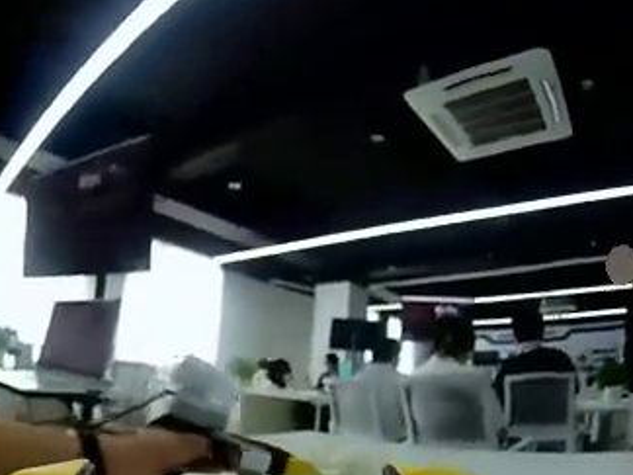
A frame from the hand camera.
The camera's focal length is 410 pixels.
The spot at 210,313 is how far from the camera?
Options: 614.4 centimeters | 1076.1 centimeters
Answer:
614.4 centimeters
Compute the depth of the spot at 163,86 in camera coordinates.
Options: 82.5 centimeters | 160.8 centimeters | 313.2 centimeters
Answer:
313.2 centimeters
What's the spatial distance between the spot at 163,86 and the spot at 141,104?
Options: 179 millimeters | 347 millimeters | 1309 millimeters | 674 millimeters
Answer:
347 millimeters
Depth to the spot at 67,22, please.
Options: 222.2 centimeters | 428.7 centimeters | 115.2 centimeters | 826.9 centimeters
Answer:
222.2 centimeters
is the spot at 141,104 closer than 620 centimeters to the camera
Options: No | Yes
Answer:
Yes
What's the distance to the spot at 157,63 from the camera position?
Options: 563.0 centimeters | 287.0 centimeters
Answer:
287.0 centimeters
